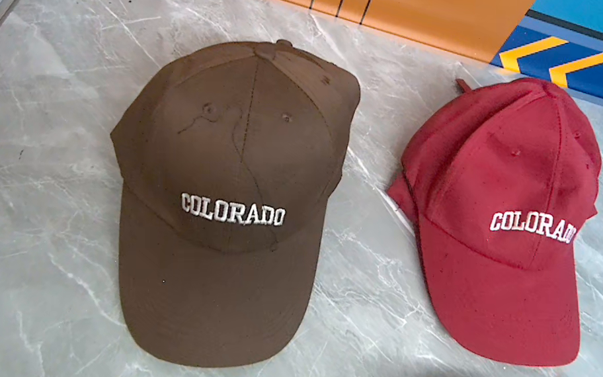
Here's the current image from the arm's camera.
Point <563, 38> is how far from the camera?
58.8 cm.

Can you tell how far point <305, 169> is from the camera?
32.9 cm.

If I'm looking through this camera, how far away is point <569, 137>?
36.6 cm.

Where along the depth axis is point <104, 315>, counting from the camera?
35.3 cm.

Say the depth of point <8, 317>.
34.0 cm.

